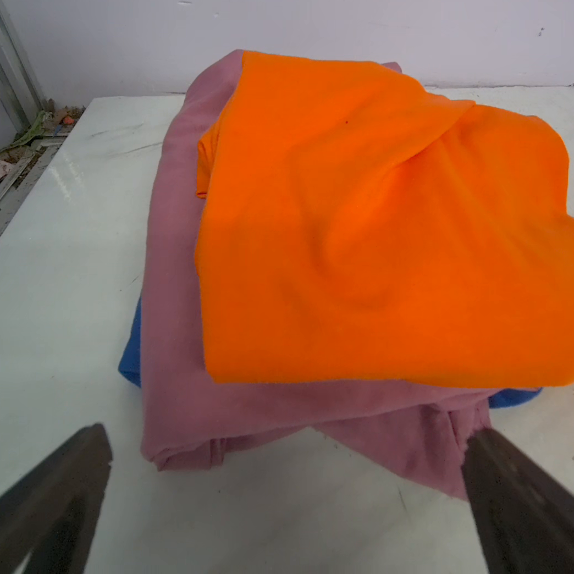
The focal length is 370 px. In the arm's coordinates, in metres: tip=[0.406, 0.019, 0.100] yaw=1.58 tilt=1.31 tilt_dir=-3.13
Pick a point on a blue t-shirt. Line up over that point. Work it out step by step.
Blue t-shirt: pixel (128, 359)
Going straight down, the gripper lands at: (296, 532)
Offset right in the picture: about -0.079 m
Offset up in the picture: about 0.060 m
Picture right, in the arm's axes = (cos(yaw), sin(yaw)) = (cos(1.58), sin(1.58)) = (-0.009, 1.000)
Picture up, in the arm's axes = (-sin(yaw), cos(yaw)) = (-1.000, -0.009)
Move = offset right * picture right + offset up * picture up = -0.079 * (-0.009, 1.000) + 0.060 * (-1.000, -0.009) = (-0.059, -0.080) m
Goal = tip + move = (0.406, 0.019) + (-0.059, -0.080) = (0.347, -0.061) m
Distance to move = sqrt((-0.059)^2 + (-0.080)^2) = 0.099 m
Lined up to begin with (within 0.02 m)? 0.099 >= 0.02, so no
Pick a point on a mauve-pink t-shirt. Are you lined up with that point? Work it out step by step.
Mauve-pink t-shirt: pixel (172, 359)
Going straight down, the gripper lands at: (296, 532)
Offset right in the picture: about -0.049 m
Offset up in the picture: about 0.043 m
Picture right, in the arm's axes = (cos(yaw), sin(yaw)) = (cos(1.58), sin(1.58)) = (-0.009, 1.000)
Picture up, in the arm's axes = (-sin(yaw), cos(yaw)) = (-1.000, -0.009)
Move = offset right * picture right + offset up * picture up = -0.049 * (-0.009, 1.000) + 0.043 * (-1.000, -0.009) = (-0.043, -0.049) m
Goal = tip + move = (0.406, 0.019) + (-0.043, -0.049) = (0.363, -0.030) m
Distance to move = sqrt((-0.043)^2 + (-0.049)^2) = 0.065 m
Lined up (within 0.02 m)? 0.065 >= 0.02, so no
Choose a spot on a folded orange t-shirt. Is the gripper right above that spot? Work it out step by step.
Folded orange t-shirt: pixel (400, 234)
Going straight down, the gripper lands at: (296, 532)
Offset right in the picture: about 0.043 m
Offset up in the picture: about 0.071 m
Picture right, in the arm's axes = (cos(yaw), sin(yaw)) = (cos(1.58), sin(1.58)) = (-0.009, 1.000)
Picture up, in the arm's axes = (-sin(yaw), cos(yaw)) = (-1.000, -0.009)
Move = offset right * picture right + offset up * picture up = 0.043 * (-0.009, 1.000) + 0.071 * (-1.000, -0.009) = (-0.071, 0.042) m
Goal = tip + move = (0.406, 0.019) + (-0.071, 0.042) = (0.335, 0.061) m
Distance to move = sqrt((-0.071)^2 + 0.042^2) = 0.082 m
Lined up (within 0.02 m)? 0.082 >= 0.02, so no
